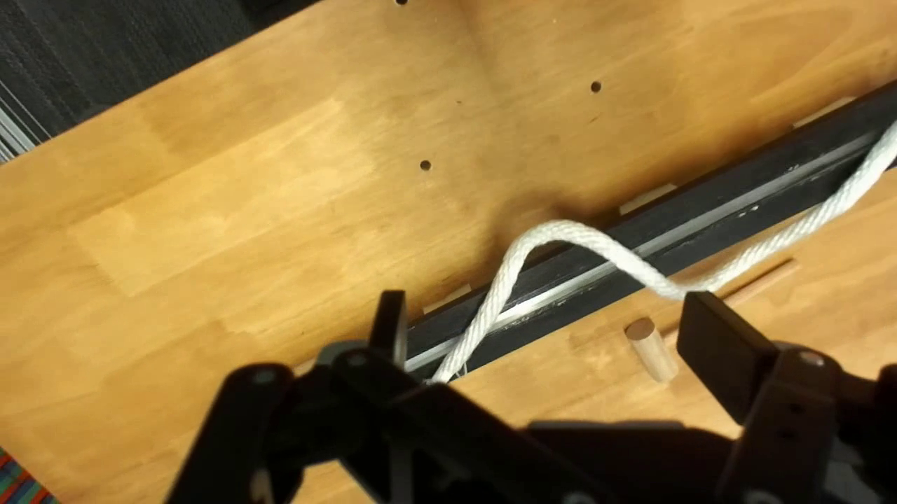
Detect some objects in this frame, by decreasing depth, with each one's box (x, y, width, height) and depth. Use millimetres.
- thin wooden stick: [663, 258, 137, 86], 524 mm
- wooden peg: [625, 318, 53, 65], 507 mm
- black metal rail: [406, 83, 491, 294], 428 mm
- white rope: [432, 122, 465, 260], 417 mm

